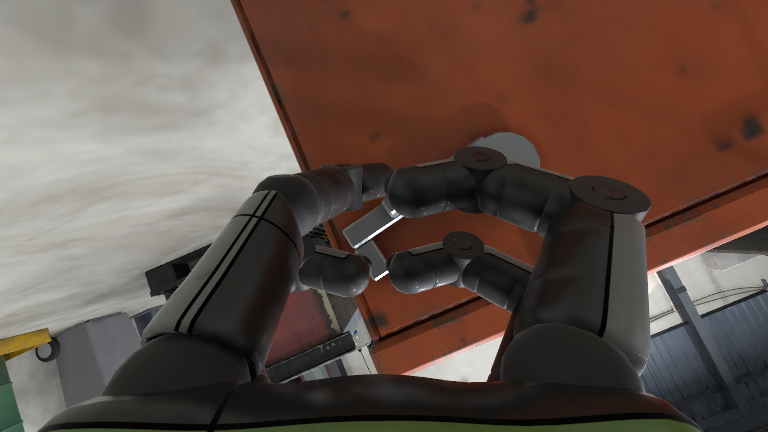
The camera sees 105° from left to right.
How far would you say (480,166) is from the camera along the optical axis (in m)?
0.09

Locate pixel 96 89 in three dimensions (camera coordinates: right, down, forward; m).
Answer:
(-0.510, -0.225, 0.528)

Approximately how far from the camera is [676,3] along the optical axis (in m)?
0.21

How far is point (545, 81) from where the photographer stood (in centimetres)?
21.3

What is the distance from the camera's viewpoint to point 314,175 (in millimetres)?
91

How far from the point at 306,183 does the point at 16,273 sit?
5.533ft

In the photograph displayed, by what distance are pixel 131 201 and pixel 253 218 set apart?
1178 millimetres

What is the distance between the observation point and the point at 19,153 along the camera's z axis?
23.22 inches

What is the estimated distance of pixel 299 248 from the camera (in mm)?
70

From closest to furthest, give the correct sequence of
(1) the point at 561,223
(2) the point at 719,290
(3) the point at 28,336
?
(1) the point at 561,223
(3) the point at 28,336
(2) the point at 719,290

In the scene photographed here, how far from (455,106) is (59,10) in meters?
0.55

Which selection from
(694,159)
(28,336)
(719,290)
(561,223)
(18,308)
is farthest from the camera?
(719,290)

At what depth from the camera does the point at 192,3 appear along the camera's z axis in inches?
18.05

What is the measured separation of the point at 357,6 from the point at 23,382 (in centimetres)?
384.3

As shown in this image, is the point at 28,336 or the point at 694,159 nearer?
the point at 694,159

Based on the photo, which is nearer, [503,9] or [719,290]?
[503,9]

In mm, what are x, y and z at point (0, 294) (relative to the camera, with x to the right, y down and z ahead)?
(-1569, 321, 1218)

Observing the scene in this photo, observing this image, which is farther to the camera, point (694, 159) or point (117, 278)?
point (117, 278)

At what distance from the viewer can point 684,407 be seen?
22.788ft

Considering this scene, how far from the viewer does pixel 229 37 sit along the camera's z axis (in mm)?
541

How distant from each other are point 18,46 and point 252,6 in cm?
44.9

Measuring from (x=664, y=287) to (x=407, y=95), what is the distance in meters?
9.72

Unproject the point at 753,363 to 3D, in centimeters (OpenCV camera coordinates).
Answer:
(855.7, 341.6, 689.3)
